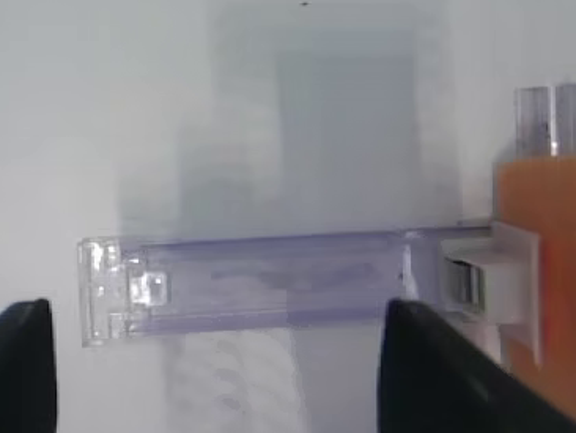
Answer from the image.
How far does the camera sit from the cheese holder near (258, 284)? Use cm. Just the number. 29
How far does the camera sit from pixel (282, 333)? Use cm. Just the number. 29
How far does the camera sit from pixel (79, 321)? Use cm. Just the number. 28
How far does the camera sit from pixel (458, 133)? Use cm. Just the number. 29
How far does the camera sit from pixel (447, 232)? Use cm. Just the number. 29
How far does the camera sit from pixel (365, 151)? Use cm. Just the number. 29
